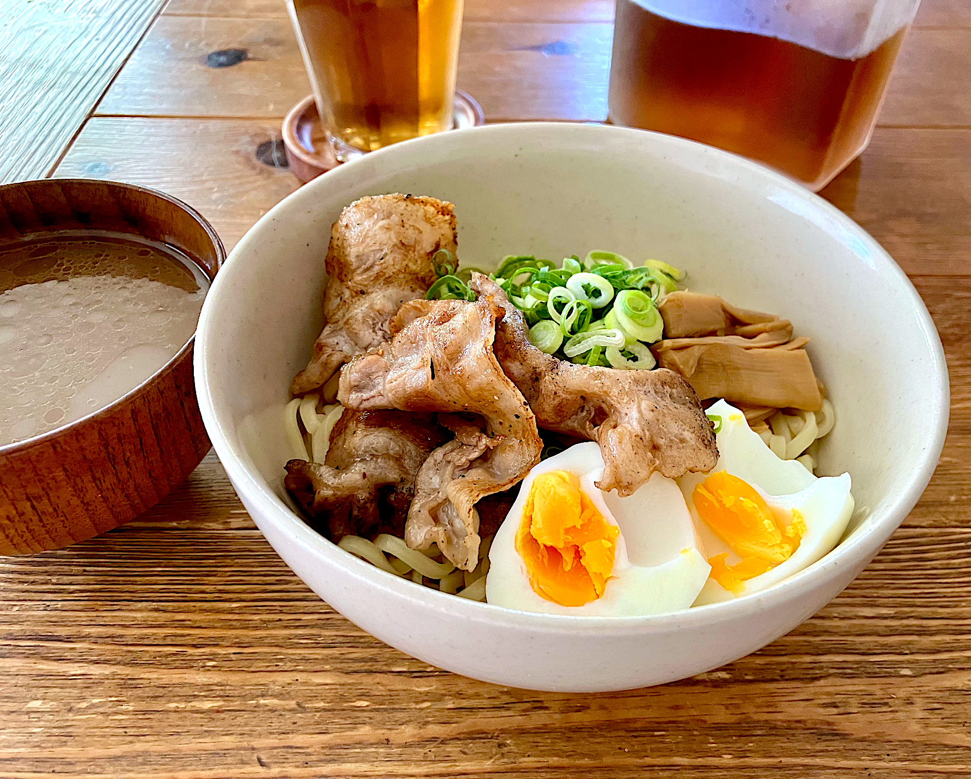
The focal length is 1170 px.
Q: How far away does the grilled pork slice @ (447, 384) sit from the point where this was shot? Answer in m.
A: The camera is 0.31 metres from the grilled pork slice @ (447, 384).
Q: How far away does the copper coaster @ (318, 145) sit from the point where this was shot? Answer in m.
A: The camera is 0.47 metres from the copper coaster @ (318, 145).
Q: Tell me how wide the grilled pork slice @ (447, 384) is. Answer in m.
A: The grilled pork slice @ (447, 384): about 0.05 metres.
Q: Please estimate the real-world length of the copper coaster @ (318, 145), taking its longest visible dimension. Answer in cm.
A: That's around 8 centimetres.
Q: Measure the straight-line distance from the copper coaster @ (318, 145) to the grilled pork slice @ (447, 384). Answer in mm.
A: About 201 millimetres apart.
